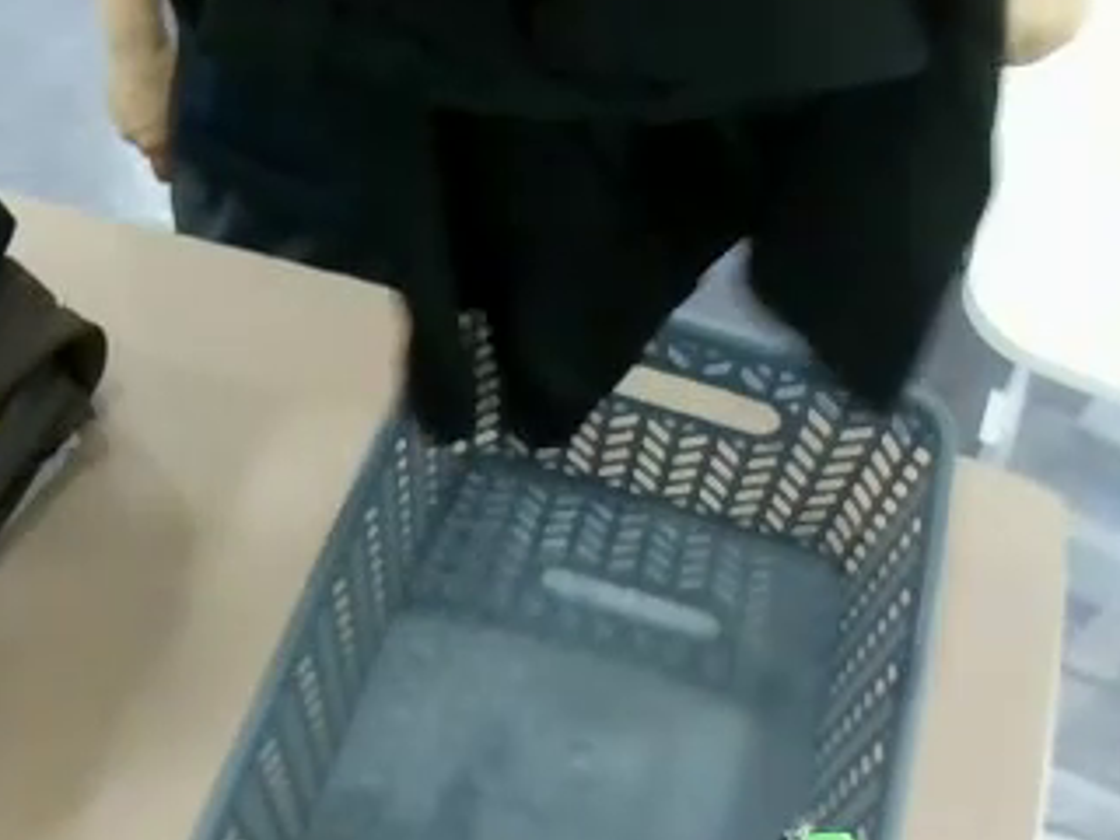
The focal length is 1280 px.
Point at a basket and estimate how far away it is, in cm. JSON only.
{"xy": [586, 670], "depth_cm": 57.5}
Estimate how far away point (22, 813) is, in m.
0.53
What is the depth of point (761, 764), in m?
0.56
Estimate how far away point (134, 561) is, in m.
0.59
